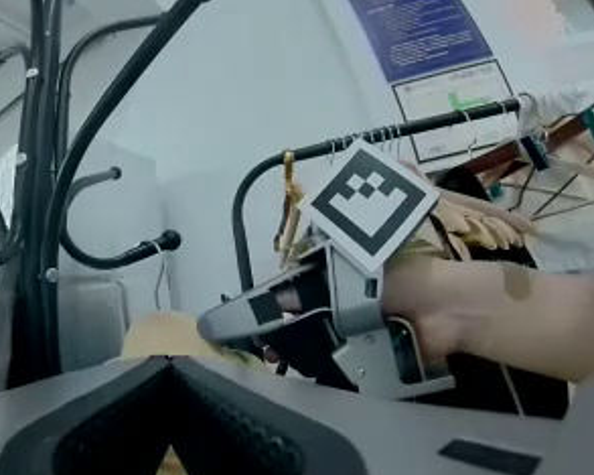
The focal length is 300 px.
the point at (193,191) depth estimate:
86.6cm
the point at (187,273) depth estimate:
85.2cm
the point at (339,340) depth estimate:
22.9cm
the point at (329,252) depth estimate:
20.2cm
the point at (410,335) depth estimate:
21.0cm
